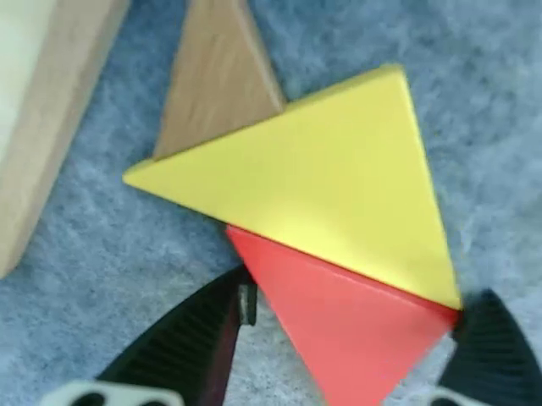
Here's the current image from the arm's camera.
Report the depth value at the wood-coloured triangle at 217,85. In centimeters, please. 8.0
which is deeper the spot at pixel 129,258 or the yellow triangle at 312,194 spot at pixel 129,258
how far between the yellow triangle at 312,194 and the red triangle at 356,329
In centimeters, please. 4.5
